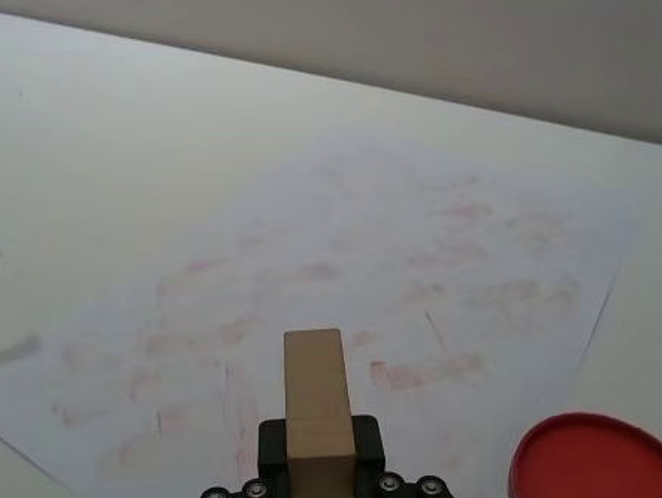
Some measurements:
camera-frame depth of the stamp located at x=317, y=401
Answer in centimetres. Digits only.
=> 16.6
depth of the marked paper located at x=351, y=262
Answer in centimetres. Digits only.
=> 31.0
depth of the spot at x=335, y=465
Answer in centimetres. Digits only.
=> 15.5
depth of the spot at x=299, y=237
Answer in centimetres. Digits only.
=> 32.7
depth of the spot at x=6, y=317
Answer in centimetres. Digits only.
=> 26.9
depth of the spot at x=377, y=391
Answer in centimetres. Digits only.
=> 24.4
